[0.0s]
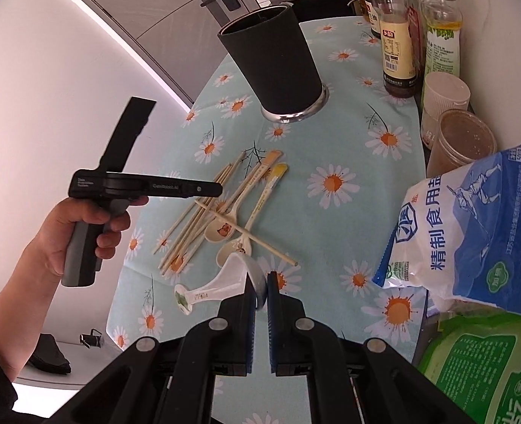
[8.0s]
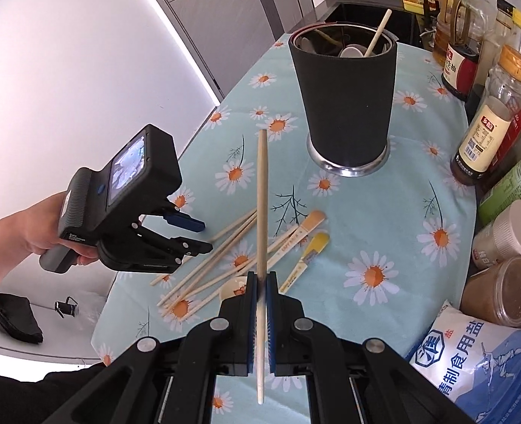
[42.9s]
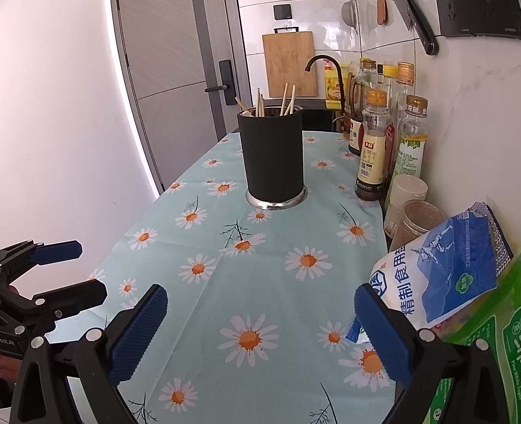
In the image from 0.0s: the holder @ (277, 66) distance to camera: 26.2 cm
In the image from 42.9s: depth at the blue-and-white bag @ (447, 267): 14.7 cm
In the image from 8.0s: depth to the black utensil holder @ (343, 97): 18.6 cm
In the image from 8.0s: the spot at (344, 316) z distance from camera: 21.6 cm
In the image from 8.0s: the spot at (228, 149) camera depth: 36.8 cm
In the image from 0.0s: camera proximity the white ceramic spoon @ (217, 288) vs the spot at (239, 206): the white ceramic spoon @ (217, 288)
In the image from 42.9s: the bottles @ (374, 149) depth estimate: 35.0 cm
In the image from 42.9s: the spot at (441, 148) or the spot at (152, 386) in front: the spot at (152, 386)
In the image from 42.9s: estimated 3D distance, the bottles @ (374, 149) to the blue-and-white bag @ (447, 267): 25.5 cm
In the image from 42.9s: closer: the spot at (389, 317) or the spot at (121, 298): the spot at (389, 317)
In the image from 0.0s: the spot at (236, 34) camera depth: 22.1 cm
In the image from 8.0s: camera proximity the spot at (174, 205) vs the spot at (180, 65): the spot at (174, 205)
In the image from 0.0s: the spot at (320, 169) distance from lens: 28.3 cm
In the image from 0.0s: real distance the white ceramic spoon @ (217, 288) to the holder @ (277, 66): 27.2 cm
